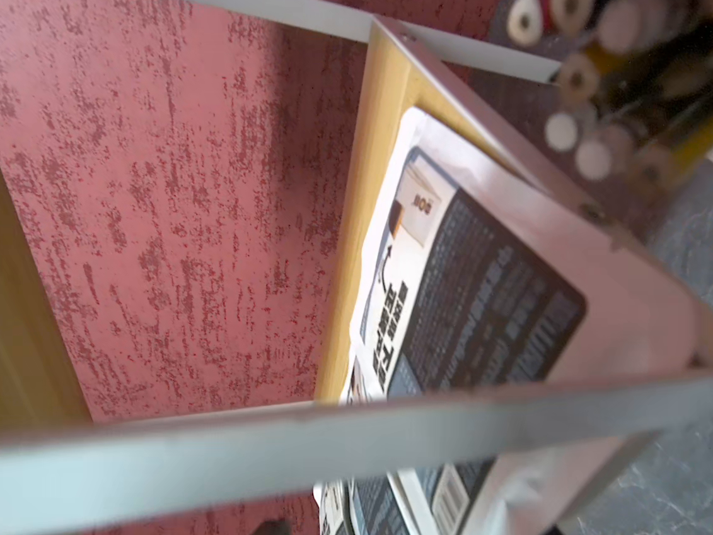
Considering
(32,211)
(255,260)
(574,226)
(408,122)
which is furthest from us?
(255,260)

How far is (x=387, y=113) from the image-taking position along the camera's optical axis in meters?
0.19

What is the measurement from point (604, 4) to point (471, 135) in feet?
0.21

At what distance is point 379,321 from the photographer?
6.24 inches

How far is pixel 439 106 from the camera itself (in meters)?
0.14

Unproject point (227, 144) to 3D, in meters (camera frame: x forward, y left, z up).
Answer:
(0.450, 0.125, 0.112)

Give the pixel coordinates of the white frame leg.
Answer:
(389, 431)

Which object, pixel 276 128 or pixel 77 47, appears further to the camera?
pixel 276 128

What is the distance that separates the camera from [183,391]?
0.71 meters

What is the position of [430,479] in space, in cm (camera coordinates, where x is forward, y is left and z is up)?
(11.6, -2.2, -5.7)

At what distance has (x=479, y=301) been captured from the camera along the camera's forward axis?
10.0 cm

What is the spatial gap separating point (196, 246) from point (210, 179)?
91 mm

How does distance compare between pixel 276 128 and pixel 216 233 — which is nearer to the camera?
pixel 276 128

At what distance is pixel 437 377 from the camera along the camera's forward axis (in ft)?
0.38

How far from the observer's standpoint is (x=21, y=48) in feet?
1.21

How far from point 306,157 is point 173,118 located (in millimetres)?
129

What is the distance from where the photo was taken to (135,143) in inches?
17.05

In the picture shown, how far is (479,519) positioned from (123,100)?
0.43 meters
